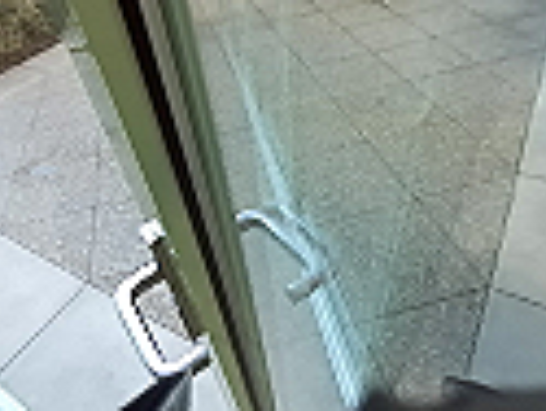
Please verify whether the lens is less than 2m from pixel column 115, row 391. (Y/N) Y
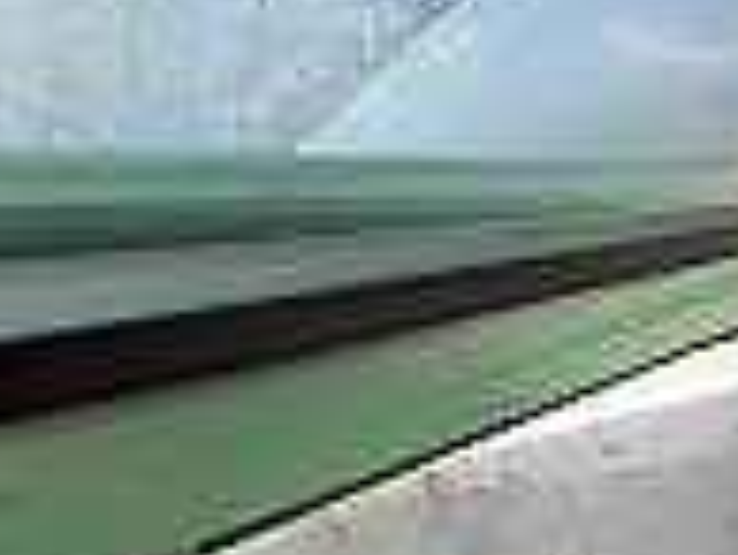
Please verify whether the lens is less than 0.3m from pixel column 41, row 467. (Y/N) Y
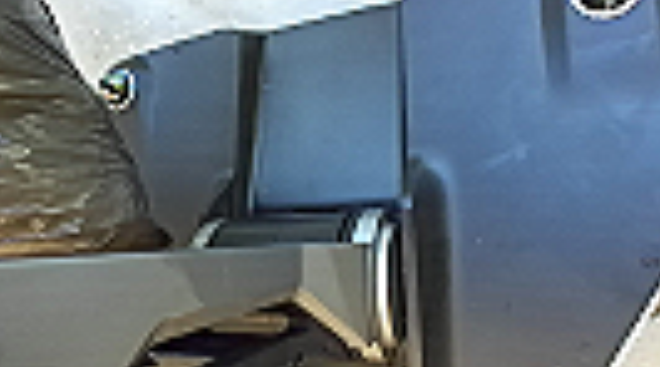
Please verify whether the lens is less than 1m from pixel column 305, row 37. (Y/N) Y
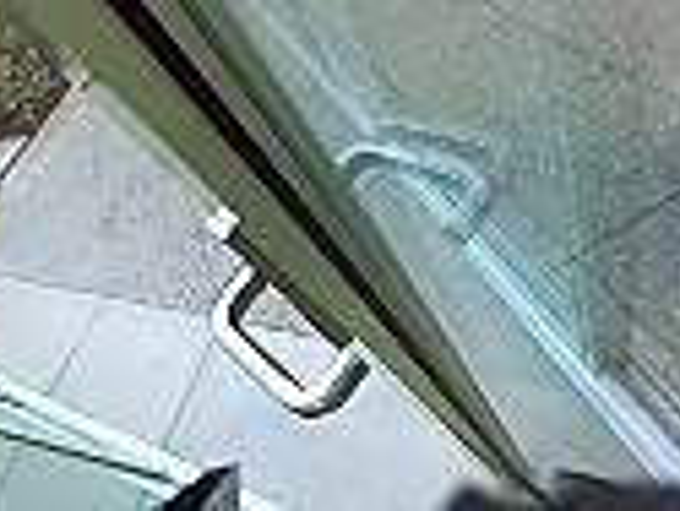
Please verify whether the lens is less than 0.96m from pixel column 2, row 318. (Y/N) N
